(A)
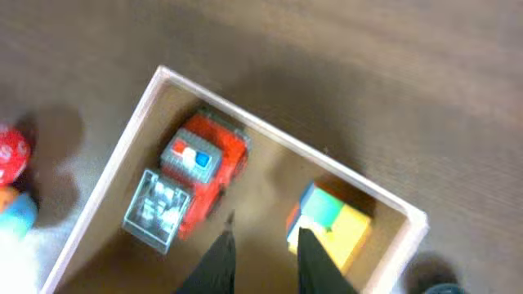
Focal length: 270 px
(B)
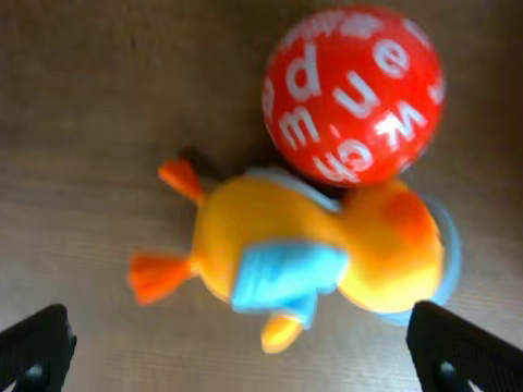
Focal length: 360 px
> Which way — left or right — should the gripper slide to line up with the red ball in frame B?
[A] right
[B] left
[A]
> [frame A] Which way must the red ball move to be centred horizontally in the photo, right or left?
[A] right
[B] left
[A]
